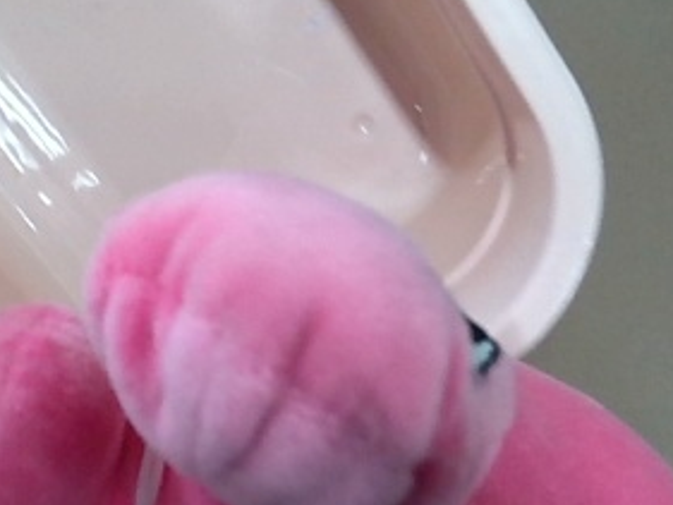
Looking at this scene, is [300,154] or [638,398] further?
[638,398]

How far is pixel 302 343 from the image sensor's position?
11.9 centimetres

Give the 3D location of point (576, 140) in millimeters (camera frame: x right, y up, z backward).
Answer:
(64, 30, -253)

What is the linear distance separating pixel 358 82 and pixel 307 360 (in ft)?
0.885

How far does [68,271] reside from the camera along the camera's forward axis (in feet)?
1.309

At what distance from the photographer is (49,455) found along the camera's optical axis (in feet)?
0.418

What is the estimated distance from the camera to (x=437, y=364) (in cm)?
12.3

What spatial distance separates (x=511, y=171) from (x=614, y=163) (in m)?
0.122

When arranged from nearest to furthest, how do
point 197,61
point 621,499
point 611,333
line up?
point 621,499, point 197,61, point 611,333

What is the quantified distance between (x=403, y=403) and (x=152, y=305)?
36mm

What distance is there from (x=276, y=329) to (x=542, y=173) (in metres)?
0.157

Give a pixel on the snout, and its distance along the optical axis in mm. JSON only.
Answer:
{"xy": [286, 353], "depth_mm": 119}

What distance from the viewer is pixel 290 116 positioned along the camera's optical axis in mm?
379

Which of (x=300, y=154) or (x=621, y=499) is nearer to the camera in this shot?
(x=621, y=499)

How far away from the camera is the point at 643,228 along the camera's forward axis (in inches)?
15.54

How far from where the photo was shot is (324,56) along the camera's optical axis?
37.3cm

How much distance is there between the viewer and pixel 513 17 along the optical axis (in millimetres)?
243

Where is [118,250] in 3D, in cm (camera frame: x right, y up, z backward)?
(-3.1, 0.0, -13.3)
